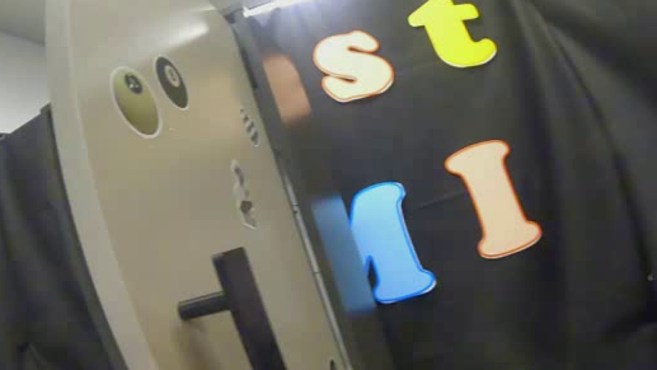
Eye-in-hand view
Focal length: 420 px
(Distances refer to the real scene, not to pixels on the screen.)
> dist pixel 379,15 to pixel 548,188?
around 68.5 centimeters
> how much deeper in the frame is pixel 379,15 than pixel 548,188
around 15.3 centimeters
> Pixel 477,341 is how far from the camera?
around 83.6 centimeters
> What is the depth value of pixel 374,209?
around 89.0 centimeters
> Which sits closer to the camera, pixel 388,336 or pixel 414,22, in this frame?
pixel 388,336
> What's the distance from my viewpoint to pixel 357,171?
around 93.4 centimeters
